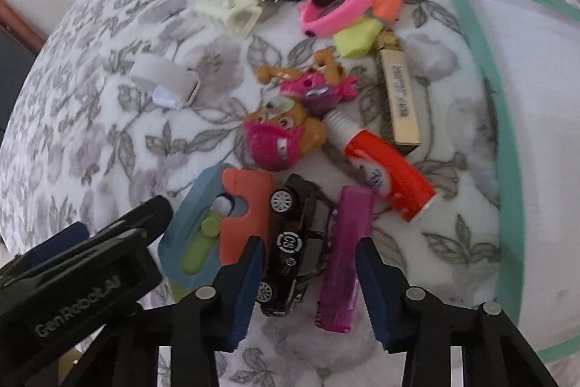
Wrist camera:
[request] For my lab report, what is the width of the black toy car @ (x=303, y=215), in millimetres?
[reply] I'd say 28 mm.
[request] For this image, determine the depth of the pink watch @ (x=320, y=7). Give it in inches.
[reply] Estimated at 7.2 in.
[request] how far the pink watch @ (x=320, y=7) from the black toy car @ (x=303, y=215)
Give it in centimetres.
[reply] 16.7 cm or so.
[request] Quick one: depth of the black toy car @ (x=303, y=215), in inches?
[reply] It's about 4.7 in away.
